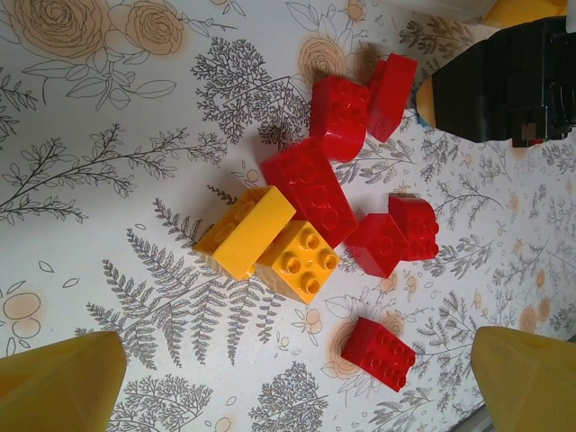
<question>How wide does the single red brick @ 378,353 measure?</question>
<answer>3.0 cm</answer>
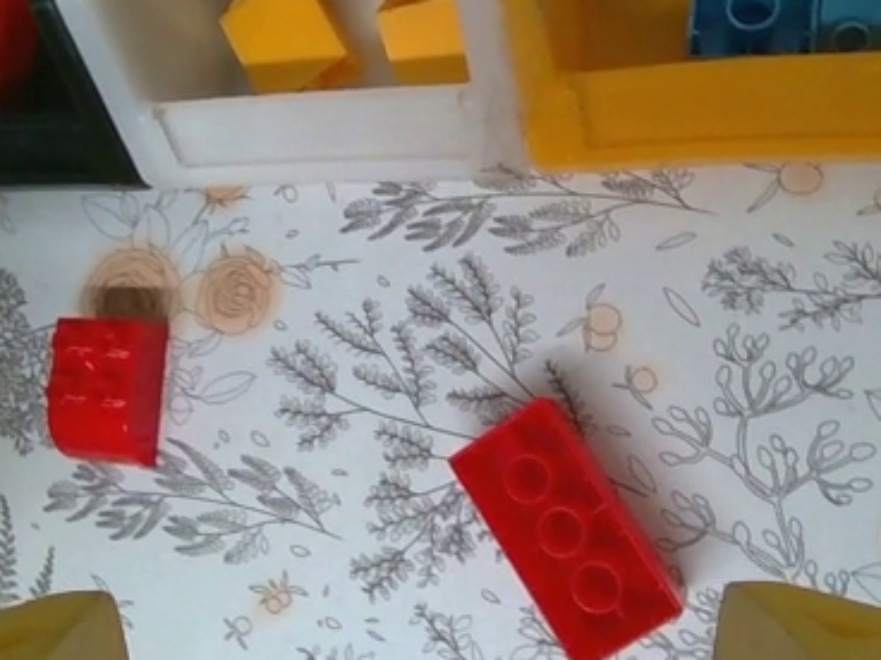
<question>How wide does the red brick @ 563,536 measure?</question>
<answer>3.3 cm</answer>
